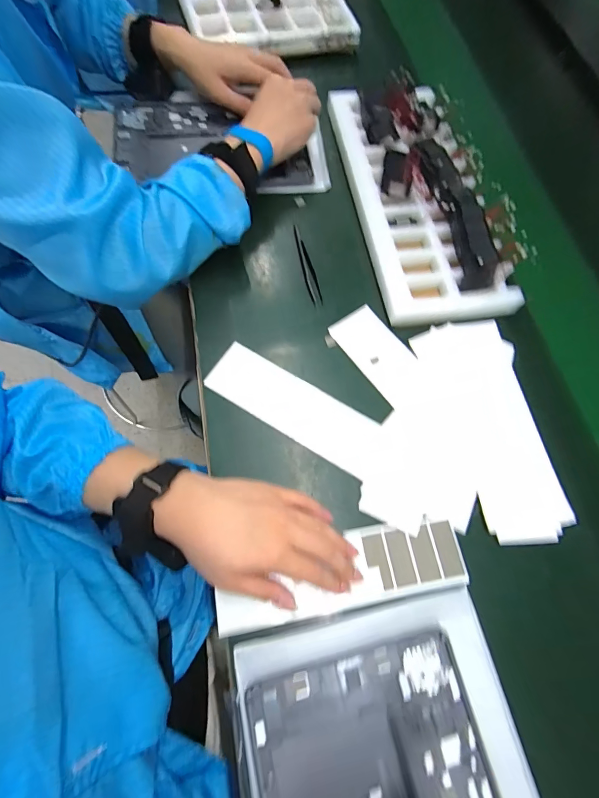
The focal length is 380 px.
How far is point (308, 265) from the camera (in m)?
0.449
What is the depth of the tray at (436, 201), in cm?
48.3
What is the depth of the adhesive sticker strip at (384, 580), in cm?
33.4
